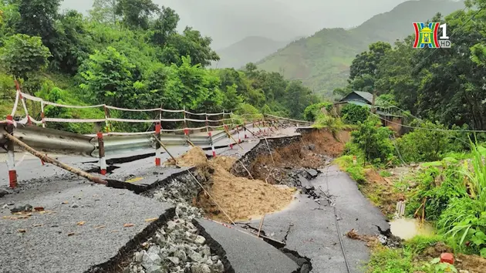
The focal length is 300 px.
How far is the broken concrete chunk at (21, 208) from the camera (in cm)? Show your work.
Endpoints: (10, 209), (32, 207)
True size: about 27.7 cm
Size in the image = sqrt((32 - 10)^2 + (209 - 207)^2) = 22 px
Distance from the camera = focal length * true size / size in the image = 300 * 27.7 / 22 = 377.7 cm
